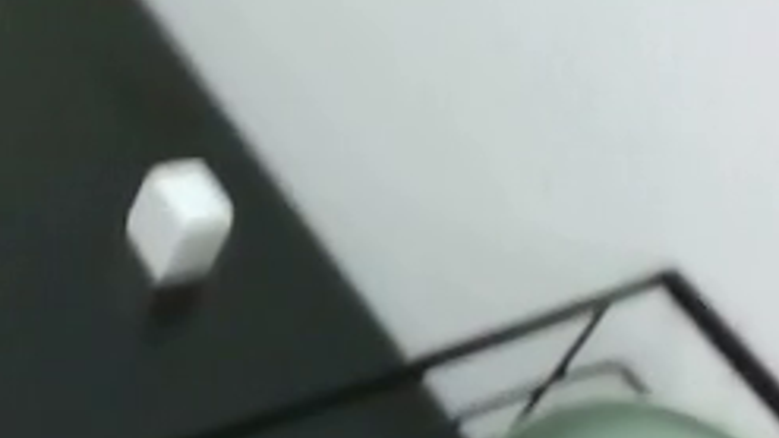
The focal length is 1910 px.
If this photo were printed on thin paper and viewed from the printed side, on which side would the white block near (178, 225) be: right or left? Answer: left
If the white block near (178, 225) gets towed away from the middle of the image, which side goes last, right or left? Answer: right
